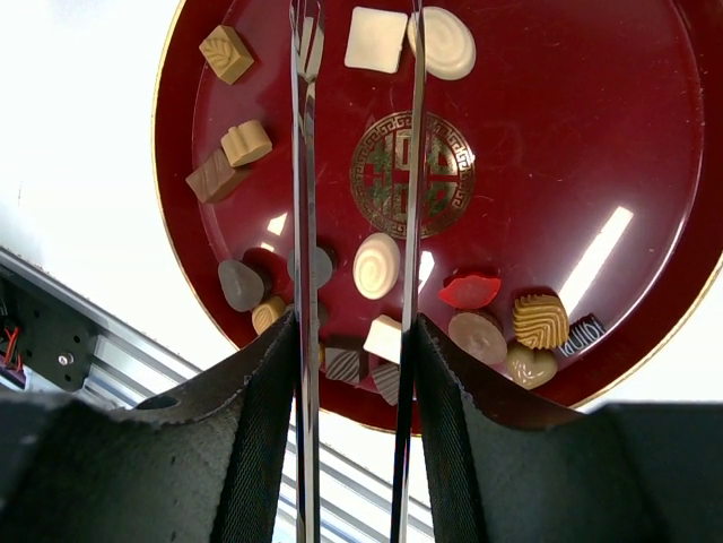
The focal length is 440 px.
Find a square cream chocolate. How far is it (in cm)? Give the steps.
Pixel: (375, 40)
Edges: (349, 35), (402, 44)
Apparent span = sqrt((402 - 349)^2 + (44 - 35)^2) = 54 px
Real span ≈ 2.6 cm
Depth = focal length * real span / apparent span = 440 * 2.6 / 54 = 21.2 cm
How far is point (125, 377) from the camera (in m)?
0.351
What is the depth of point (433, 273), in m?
0.256
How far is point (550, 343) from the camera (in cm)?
23.1
